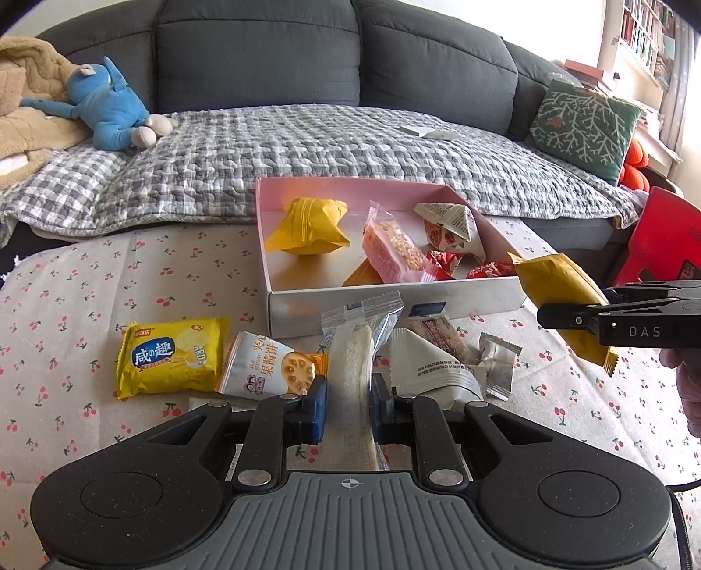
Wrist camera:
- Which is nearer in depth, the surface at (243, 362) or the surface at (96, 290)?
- Should be the surface at (243, 362).
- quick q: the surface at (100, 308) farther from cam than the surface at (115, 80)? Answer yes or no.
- No
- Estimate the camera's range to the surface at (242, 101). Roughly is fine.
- That's 67 centimetres.
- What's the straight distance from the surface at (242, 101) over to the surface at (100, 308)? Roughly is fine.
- ~67 centimetres
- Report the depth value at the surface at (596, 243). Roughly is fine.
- About 67 centimetres from the camera.
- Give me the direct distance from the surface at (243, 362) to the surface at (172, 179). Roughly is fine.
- I'd say 29 centimetres.
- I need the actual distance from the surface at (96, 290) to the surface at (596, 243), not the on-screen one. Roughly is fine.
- Roughly 100 centimetres.
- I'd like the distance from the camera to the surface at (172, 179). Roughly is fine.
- Around 35 centimetres.
